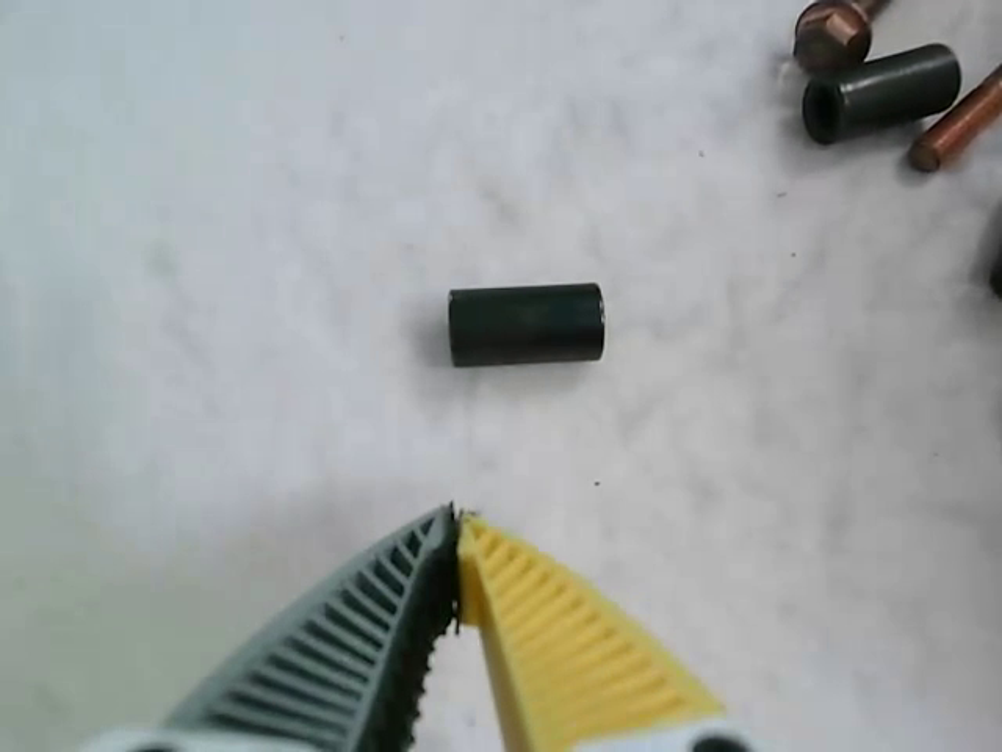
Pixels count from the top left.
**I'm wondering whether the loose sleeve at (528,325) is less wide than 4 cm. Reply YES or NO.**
YES

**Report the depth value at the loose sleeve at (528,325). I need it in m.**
0.152 m

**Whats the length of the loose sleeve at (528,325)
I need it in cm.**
3.4 cm

